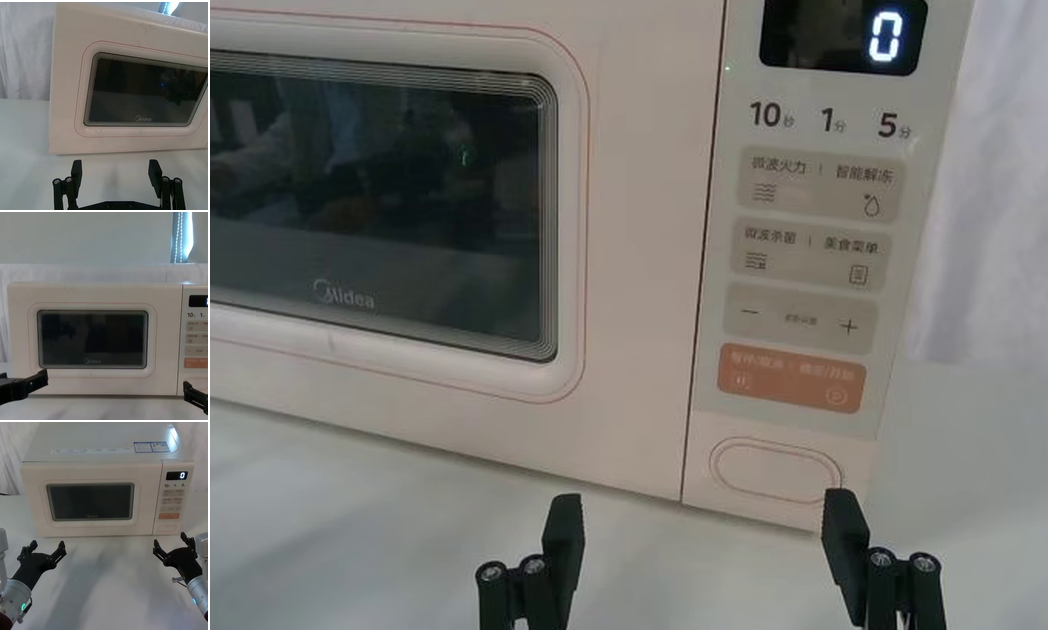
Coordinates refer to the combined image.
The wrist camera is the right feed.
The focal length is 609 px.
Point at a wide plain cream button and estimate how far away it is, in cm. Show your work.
Position in the image: (774, 470)
Edges: (710, 458), (839, 484)
Apparent size = √((839 − 710)² + (484 − 458)²) = 132 px
True size ≈ 5.6 cm
Depth = focal length × true size / apparent size = 609 × 5.6 / 132 = 25.8 cm
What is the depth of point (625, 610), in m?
0.241
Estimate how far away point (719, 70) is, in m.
0.212
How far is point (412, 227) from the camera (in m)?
0.273
